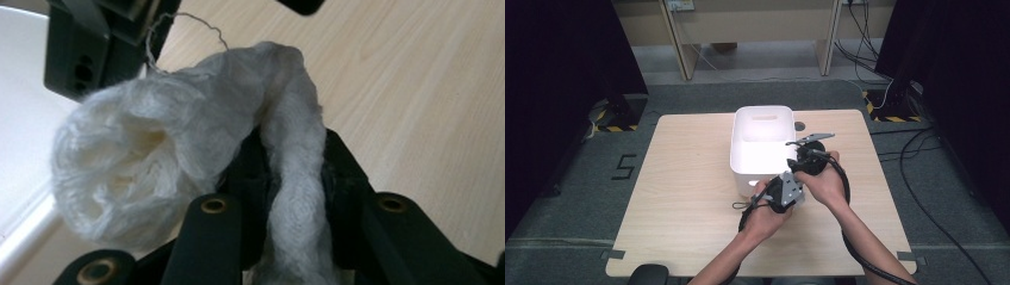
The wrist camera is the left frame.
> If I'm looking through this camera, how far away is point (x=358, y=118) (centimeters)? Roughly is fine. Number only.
24
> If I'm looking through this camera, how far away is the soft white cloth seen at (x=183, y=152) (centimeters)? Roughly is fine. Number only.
8
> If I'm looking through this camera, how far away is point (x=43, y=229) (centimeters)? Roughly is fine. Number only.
28
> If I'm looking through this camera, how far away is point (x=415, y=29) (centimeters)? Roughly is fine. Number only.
27
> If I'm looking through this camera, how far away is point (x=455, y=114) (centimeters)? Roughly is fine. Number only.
22
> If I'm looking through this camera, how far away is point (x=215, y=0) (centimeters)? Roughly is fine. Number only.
43
